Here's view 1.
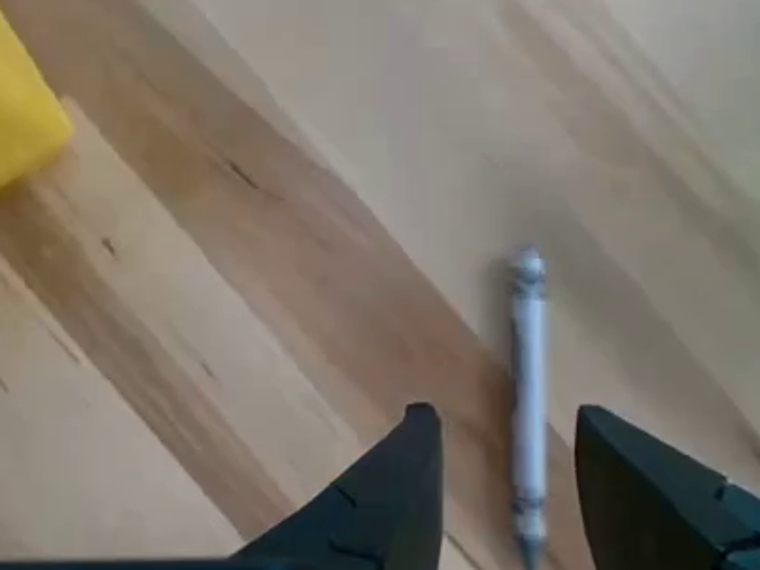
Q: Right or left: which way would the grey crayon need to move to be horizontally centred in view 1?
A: Left.
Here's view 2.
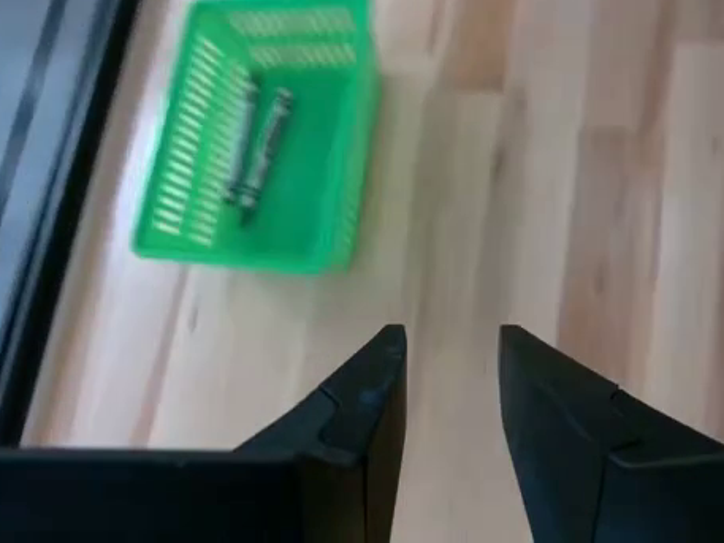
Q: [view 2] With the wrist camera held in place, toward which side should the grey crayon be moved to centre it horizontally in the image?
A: Right.
